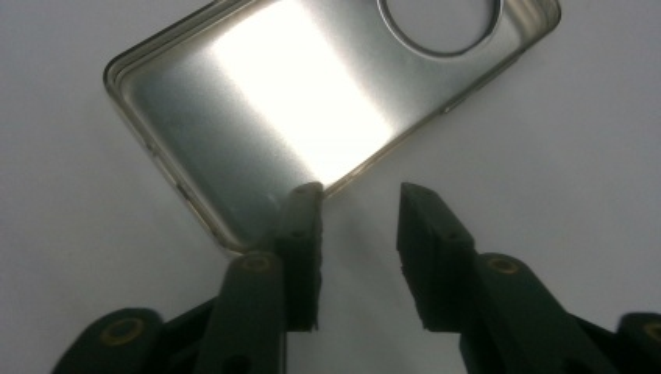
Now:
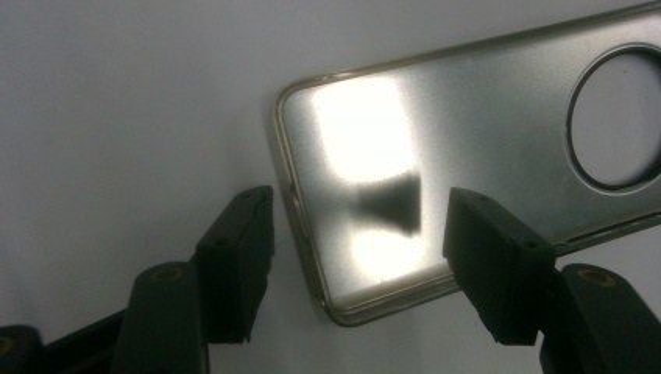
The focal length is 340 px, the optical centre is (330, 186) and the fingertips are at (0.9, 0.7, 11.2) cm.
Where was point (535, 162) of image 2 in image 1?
[374, 56]
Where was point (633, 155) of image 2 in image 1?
[471, 16]
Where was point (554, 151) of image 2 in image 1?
[387, 42]
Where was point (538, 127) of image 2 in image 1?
[362, 25]
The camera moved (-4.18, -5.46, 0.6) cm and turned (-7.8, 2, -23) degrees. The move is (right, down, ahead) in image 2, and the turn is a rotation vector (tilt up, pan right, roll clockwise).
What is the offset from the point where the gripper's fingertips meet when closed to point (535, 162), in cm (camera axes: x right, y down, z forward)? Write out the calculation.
Match in image 1: (374, 56)
Lens distortion: small
Corrected for the turn = (374, 56) rotated by (7.8, -2, 23) degrees = (424, 30)
Disparity in y = 30 - 162 = -132 px
Pixels from centre = 30 - 186 = -156 px
Depth = (focal length * move down - pixels from centre * move ahead) / disparity = (340 * (-5.46) - (-156) * 0.6) / (-132) = (-1856.4 - (-93.6)) / (-132) = -1762.8 / (-132) = 13.4 cm
Right of the camera = (x - centre x) * depth / focal length = (535 - 330) * 13.4 / 340 = 8.1 cm
Down from the camera = (y - centre y) * depth / focal length = (162 - 186) * 13.4 / 340 = -0.9 cm
From the fingertips = (right, down, depth) - fingertips = (8.1, -0.9, 13.4) - (0.9, 0.7, 11.2) = (7.2, -1.6, 2.2) cm
Would the fingertips close on that exact spot? no
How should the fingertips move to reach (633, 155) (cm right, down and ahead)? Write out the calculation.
Match in image 1: (471, 16)
Lens distortion: small
Corrected for the turn = (471, 16) rotated by (7.8, -2, 23) degrees = (534, 31)
Disparity in y = 31 - 155 = -124 px
Pixels from centre = 31 - 186 = -155 px
Depth = (focal length * move down - pixels from centre * move ahead) / disparity = (340 * (-5.46) - (-155) * 0.6) / (-124) = (-1856.4 - (-93)) / (-124) = -1763.4 / (-124) = 14.2 cm
Right of the camera ~ 12.8 cm
Down from the camera ~ -1.4 cm
From the fingertips = (right, down, depth) - fingertips = (12.8, -1.4, 14.2) - (0.9, 0.7, 11.2) = (11.9, -2.1, 3.0) cm
Would the fingertips close on that exact spot? no
